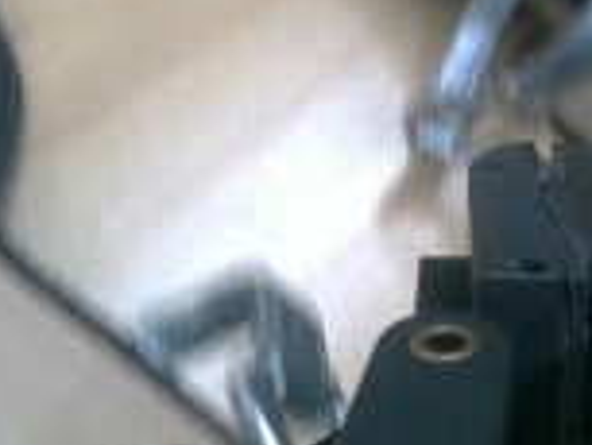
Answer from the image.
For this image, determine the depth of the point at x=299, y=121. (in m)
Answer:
0.214
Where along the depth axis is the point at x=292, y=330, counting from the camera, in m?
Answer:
0.186
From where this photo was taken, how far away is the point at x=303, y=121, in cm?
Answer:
21.4
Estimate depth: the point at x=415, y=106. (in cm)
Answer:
21.9
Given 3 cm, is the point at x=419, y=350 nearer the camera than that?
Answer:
no
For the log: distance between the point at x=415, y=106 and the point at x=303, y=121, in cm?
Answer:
3.0
